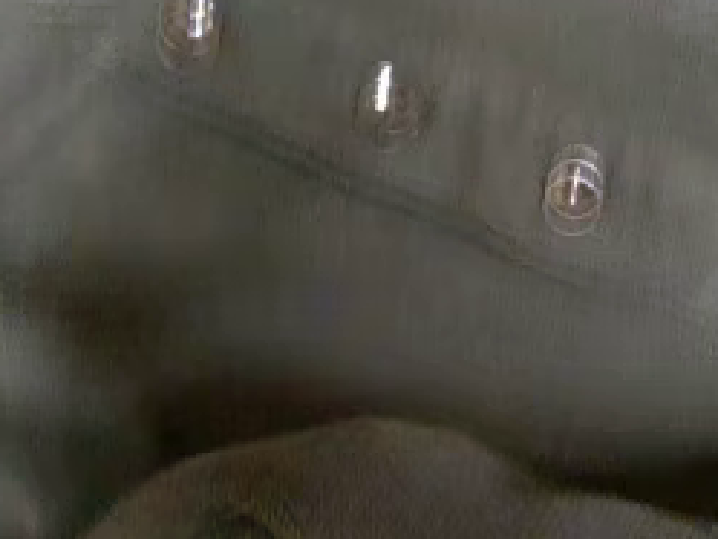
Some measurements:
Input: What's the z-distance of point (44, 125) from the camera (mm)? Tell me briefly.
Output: Looking through the camera, point (44, 125) is about 182 mm away.
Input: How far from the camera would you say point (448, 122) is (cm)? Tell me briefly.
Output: Looking through the camera, point (448, 122) is about 17.7 cm away.
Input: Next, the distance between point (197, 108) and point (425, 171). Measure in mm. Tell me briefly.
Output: The 3D distance between point (197, 108) and point (425, 171) comes to 45 mm.
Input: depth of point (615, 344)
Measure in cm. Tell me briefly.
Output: From the viewpoint of this photo, point (615, 344) is 17.9 cm away.
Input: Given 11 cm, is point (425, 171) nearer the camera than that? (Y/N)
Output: N
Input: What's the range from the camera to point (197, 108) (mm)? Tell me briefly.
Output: The distance from the camera to point (197, 108) is 180 mm.
